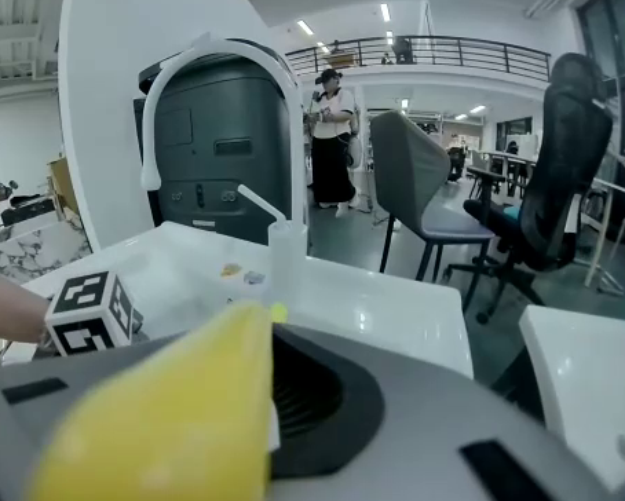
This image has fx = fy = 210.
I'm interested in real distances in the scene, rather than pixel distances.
The direct distance between pixel column 439, row 306 and pixel column 81, row 114 works out to 997mm.
The distance between the lens and pixel column 439, row 306 is 295mm.
The range from the camera to pixel column 383, row 121 is 700mm.
Relative to the camera, pixel column 343, row 43 is deeper than pixel column 424, row 136 by 3321mm.
Straight-line distance, pixel column 81, row 201 to pixel column 343, row 43: 6397mm.
The distance between the lens and pixel column 81, row 201 is 422mm.
